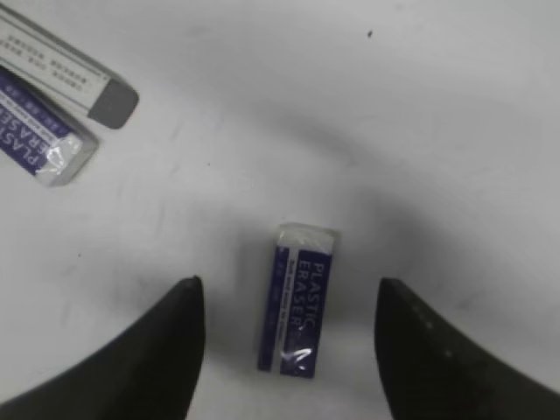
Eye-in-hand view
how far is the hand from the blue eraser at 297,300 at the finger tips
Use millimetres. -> 23 mm.
